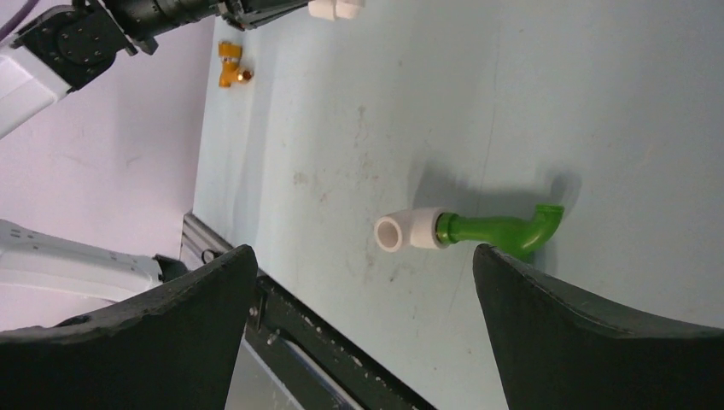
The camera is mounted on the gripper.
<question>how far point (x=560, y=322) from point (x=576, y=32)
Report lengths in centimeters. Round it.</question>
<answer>It's about 26 cm.</answer>
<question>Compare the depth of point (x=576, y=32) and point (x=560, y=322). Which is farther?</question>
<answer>It would be point (x=576, y=32).</answer>
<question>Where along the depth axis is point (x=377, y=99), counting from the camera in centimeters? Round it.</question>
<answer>About 41 cm.</answer>
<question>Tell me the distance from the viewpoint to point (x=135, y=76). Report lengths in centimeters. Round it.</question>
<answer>I'd say 72 cm.</answer>
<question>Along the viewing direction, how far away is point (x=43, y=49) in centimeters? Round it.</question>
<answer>Looks like 33 cm.</answer>
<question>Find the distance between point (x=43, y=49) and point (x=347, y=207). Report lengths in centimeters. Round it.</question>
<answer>It's about 33 cm.</answer>
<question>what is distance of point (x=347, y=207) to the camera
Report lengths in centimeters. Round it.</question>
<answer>I'd estimate 44 cm.</answer>
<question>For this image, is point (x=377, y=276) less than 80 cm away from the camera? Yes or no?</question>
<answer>Yes</answer>
